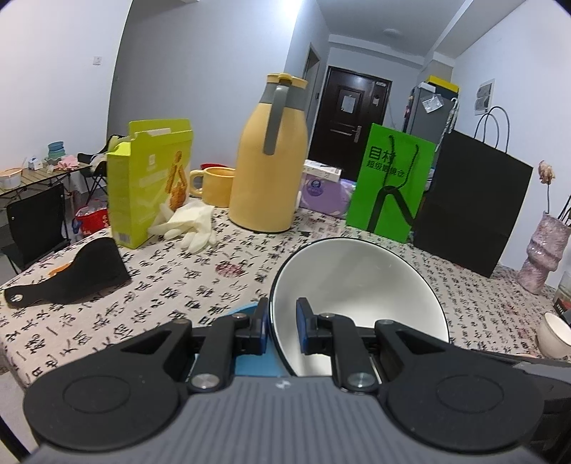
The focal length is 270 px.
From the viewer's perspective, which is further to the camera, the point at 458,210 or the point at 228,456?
the point at 458,210

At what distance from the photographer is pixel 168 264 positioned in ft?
1.27

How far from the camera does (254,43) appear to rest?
246.0 cm

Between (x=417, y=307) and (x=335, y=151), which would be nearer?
(x=417, y=307)

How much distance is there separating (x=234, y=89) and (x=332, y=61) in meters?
2.72

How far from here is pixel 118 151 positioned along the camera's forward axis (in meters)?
0.34

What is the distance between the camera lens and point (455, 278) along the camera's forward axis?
553 mm

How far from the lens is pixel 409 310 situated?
171 millimetres

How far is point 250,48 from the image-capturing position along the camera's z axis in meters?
2.49

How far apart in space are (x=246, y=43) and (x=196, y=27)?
83.6 cm

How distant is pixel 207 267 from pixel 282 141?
10.55 inches

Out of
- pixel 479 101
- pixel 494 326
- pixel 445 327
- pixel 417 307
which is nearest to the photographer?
pixel 445 327

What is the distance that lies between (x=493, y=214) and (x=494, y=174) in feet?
0.35

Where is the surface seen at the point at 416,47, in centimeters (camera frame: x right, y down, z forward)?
(218.3, -314.3, 315.4)

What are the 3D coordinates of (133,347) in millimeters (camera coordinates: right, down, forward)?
(-52, 38, 75)

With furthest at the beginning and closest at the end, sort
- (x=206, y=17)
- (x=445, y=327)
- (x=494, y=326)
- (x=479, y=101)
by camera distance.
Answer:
1. (x=206, y=17)
2. (x=479, y=101)
3. (x=494, y=326)
4. (x=445, y=327)

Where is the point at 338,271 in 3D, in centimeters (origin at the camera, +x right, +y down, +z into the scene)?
(3.8, 2.4, 18.3)

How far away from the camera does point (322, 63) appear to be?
4.06 m

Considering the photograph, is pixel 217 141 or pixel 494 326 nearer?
pixel 494 326

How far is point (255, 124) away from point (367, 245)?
15.68 inches

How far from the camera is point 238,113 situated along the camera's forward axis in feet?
9.30

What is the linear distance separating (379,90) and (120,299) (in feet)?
17.33

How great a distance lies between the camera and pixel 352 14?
9.130 ft
